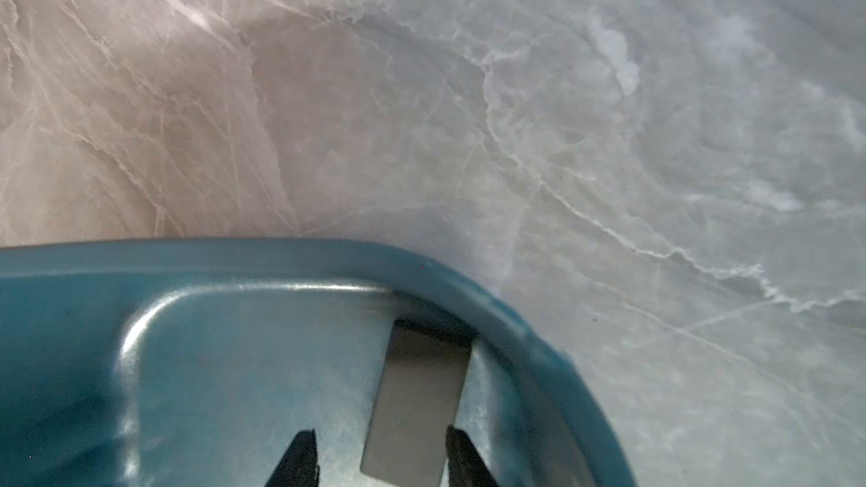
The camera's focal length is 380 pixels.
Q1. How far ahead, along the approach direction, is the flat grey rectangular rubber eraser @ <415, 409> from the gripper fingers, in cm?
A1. 1.8 cm

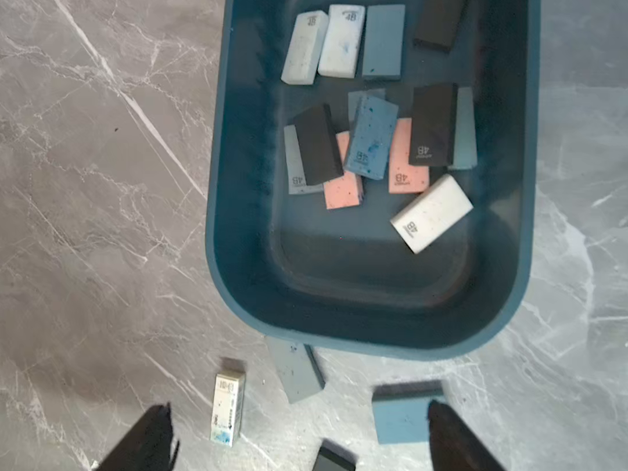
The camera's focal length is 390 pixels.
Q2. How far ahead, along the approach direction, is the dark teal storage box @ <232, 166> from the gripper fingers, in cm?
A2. 15.4 cm

